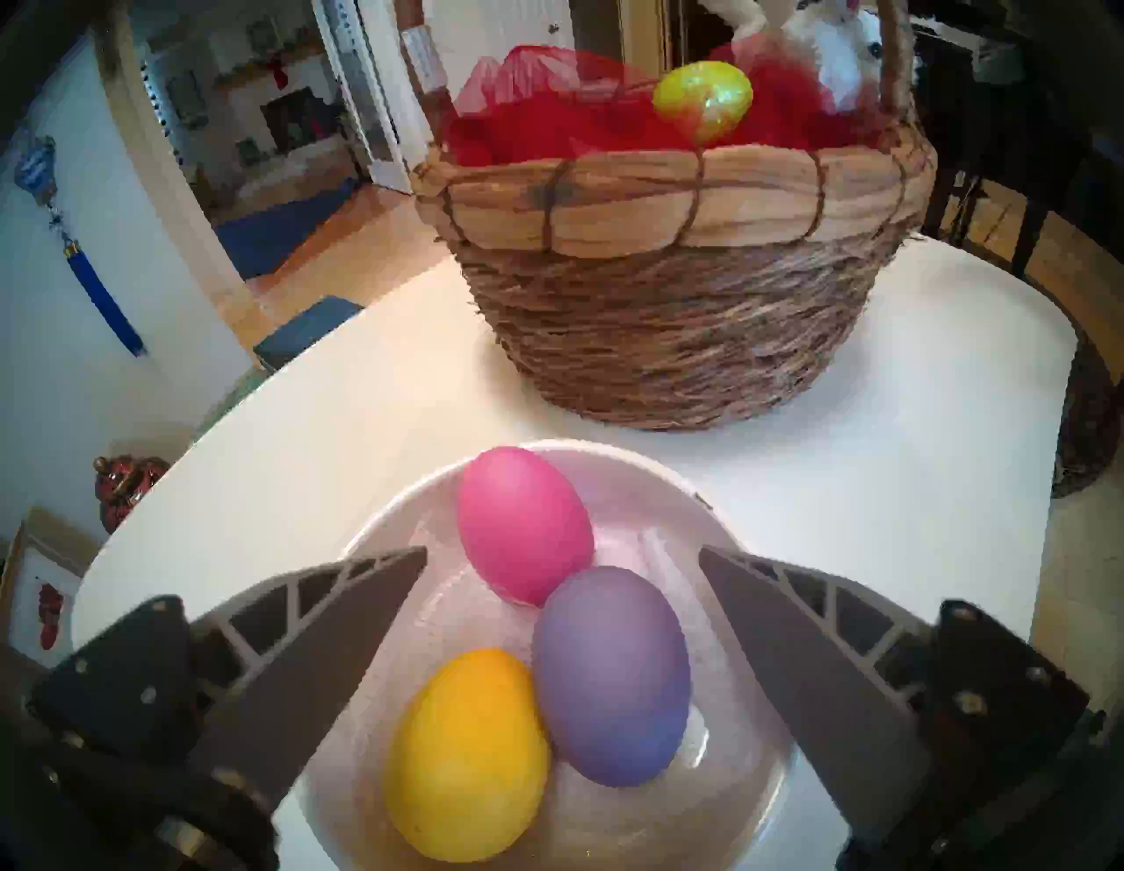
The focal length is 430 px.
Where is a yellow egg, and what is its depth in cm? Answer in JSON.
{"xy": [468, 753], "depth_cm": 8.9}
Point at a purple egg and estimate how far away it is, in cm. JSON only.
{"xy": [612, 675], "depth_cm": 9.6}
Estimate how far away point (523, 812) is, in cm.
8.7
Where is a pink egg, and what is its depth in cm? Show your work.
Pixel: (524, 523)
Opposite edges: (471, 562), (569, 481)
Size in pixels = √((569 − 471)² + (562 − 481)²) = 127 px
Physical size ≈ 3.9 cm
Distance = focal length × physical size ÷ size in pixels = 430 × 3.9 ÷ 127 = 13.2 cm
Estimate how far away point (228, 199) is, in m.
3.926
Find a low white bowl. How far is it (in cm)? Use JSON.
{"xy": [632, 536], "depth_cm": 15.4}
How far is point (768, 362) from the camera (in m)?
0.169
